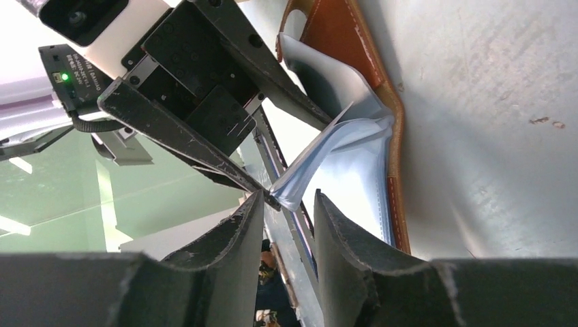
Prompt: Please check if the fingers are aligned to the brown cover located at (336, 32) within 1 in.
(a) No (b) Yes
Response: (a) No

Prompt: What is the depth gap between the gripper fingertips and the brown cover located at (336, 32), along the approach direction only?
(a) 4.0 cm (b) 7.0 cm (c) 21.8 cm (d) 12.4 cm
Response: (b) 7.0 cm

